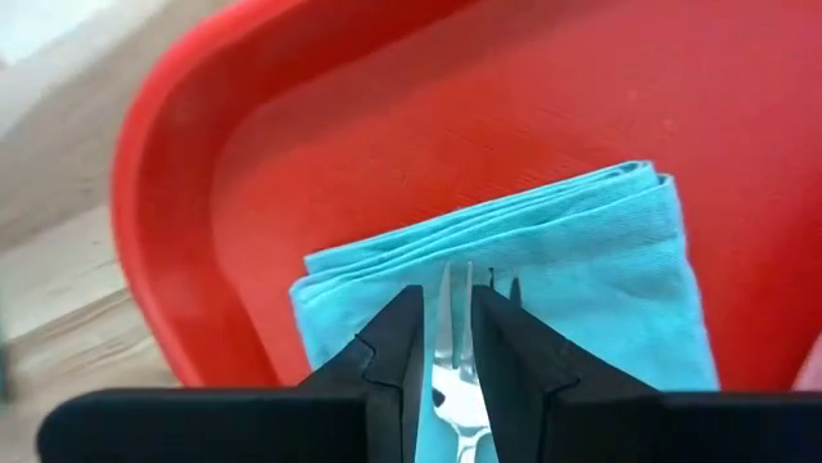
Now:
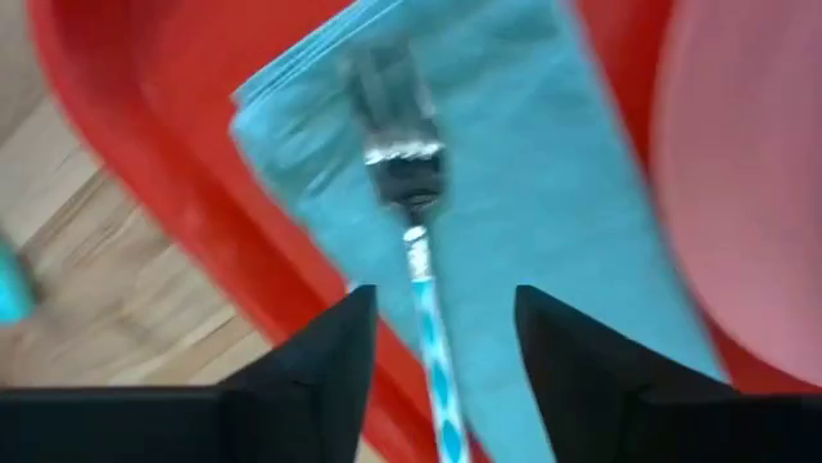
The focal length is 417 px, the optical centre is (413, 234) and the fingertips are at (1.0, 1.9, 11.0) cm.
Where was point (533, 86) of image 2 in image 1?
[640, 342]
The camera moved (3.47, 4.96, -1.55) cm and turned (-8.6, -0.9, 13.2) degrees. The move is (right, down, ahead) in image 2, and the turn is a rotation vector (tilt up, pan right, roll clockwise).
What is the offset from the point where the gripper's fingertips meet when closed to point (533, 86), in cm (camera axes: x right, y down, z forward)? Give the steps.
In image 1: (640, 342)
Lens distortion: small
Without the rotation = (640, 342) rotated by (8.6, 0.9, -13.2) degrees = (656, 224)
Parallax in y = 224 − 86 = 138 px
Pixels from centre = 224 − 234 = -10 px
Depth = (focal length × move down − pixels from centre × move ahead) / parallax = (417 × 4.96 − (-10) × (-1.55)) / 138 = (2068.32 − 15.5) / 138 = 2052.82 / 138 = 14.9 cm
Right of the camera = (x − centre x) × depth / focal length = (533 − 413) × 14.9 / 417 = 4.3 cm
Down from the camera = (y − centre y) × depth / focal length = (86 − 234) × 14.9 / 417 = -5.3 cm
Offset = (right, down, depth) − fingertips = (4.3, -5.3, 14.9) − (1.0, 1.9, 11.0) = (3.3, -7.2, 3.9) cm
If I closed now, would that point be between the fingertips? no
